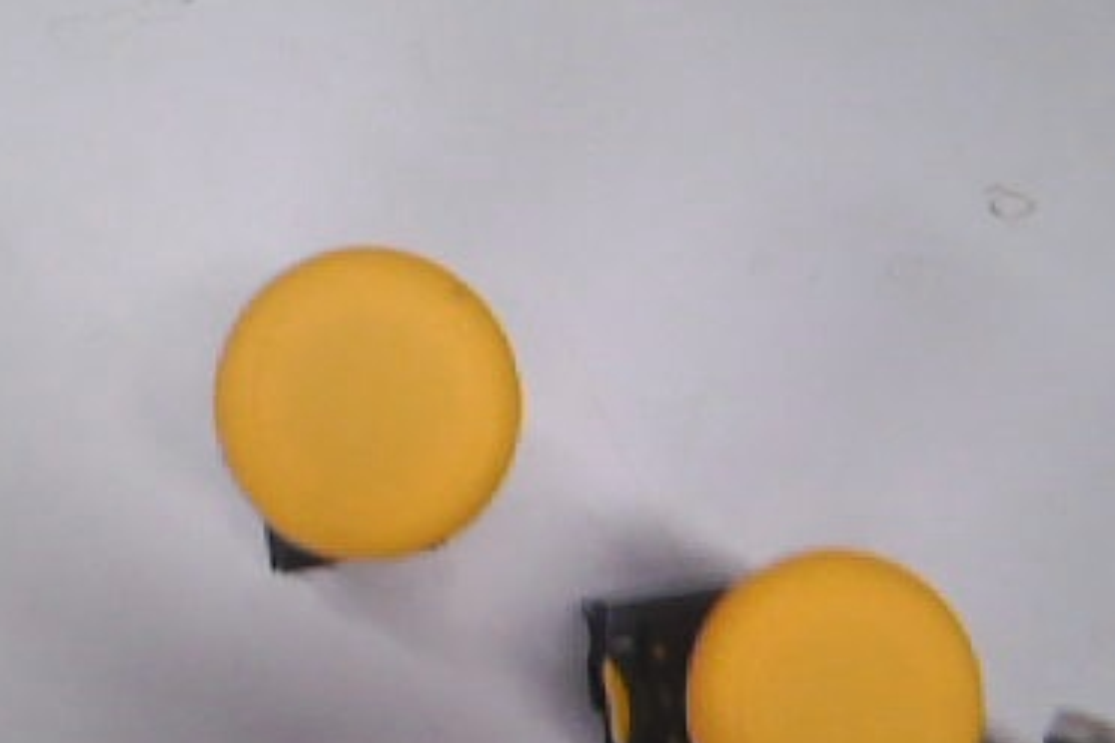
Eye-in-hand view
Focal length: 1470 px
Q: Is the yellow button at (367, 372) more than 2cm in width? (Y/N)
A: Y
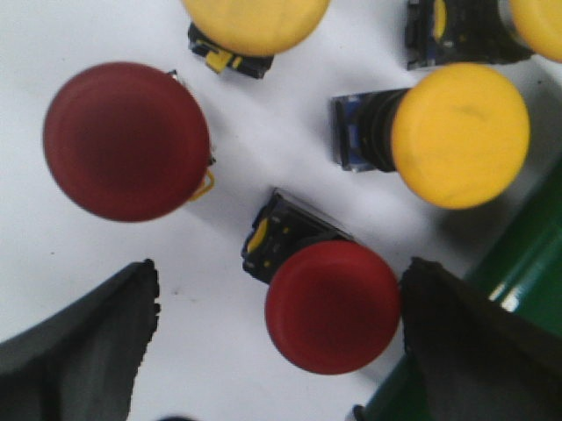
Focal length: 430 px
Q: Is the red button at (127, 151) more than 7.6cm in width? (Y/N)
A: N
